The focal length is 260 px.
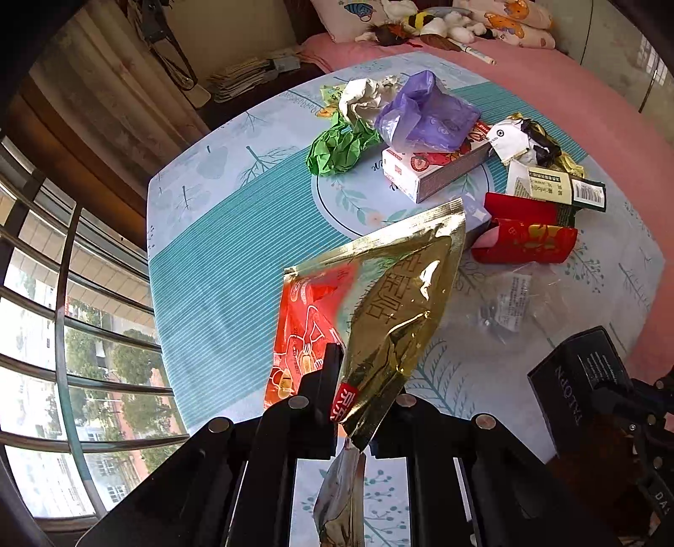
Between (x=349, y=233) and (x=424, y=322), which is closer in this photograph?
(x=424, y=322)

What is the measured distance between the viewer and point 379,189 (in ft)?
0.597

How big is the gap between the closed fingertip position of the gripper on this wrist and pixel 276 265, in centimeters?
8.1

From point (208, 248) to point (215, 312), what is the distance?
5.8cm

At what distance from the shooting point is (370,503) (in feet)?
0.366

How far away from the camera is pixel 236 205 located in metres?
0.201

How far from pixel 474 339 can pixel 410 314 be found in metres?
0.081

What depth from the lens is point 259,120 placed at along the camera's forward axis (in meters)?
0.249

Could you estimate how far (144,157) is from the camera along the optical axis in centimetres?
55.4

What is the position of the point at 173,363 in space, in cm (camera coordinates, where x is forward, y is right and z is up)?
(16.1, -13.3, -5.9)

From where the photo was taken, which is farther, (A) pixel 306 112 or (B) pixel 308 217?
(A) pixel 306 112

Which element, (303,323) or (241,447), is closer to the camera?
(241,447)

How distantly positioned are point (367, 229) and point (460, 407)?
12.7cm

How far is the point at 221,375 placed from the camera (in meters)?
0.152

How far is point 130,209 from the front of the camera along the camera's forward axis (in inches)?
20.58

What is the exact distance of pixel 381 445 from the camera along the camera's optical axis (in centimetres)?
7.1

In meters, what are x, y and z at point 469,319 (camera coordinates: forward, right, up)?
(0.141, 0.073, -0.019)

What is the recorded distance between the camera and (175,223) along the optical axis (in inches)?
8.31

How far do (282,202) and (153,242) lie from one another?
15.2cm

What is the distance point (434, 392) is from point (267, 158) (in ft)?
0.774

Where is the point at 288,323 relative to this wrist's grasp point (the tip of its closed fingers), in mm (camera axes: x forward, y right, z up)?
(5, -31, 15)

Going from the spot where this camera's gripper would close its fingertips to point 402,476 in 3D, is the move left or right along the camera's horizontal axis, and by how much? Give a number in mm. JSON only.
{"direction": "right", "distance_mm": 32}

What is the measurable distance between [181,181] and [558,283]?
37.2cm

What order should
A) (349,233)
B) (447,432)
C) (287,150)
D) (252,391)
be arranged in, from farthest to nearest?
1. (287,150)
2. (349,233)
3. (252,391)
4. (447,432)

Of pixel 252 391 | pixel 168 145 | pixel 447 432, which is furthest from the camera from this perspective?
pixel 168 145

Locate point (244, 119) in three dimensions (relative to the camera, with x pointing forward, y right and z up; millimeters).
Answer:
(258, -130, 212)

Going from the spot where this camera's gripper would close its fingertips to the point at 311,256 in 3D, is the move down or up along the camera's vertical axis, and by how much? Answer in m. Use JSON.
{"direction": "up", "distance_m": 0.055}
